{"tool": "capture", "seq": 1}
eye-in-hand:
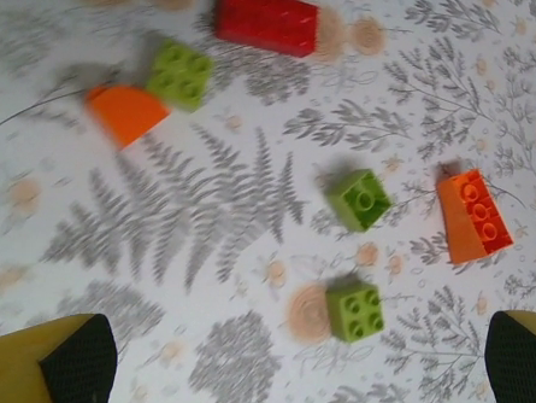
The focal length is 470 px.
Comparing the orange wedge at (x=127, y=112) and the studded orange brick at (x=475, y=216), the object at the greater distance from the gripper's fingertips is the studded orange brick.
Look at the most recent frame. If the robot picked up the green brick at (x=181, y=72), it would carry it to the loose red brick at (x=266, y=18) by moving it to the right in the frame.
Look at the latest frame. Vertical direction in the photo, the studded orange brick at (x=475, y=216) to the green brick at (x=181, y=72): up.
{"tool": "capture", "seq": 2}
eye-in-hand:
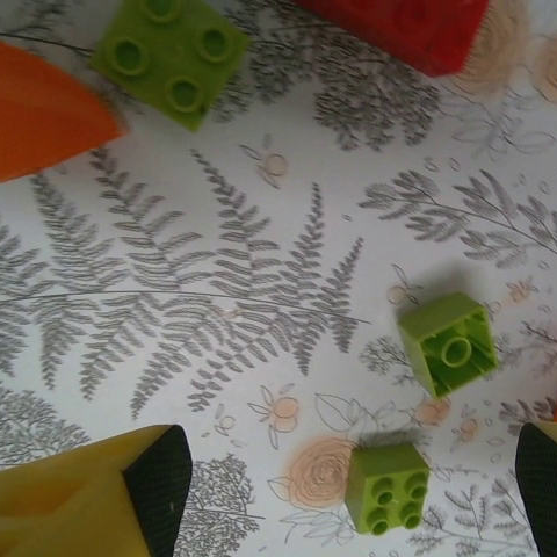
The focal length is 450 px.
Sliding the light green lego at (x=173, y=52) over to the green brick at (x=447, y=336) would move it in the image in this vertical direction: down.
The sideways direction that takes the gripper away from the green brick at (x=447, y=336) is left.
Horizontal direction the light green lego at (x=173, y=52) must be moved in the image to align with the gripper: right.
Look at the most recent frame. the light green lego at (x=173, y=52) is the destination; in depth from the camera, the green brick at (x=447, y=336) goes closer
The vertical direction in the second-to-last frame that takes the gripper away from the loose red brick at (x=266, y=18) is down.
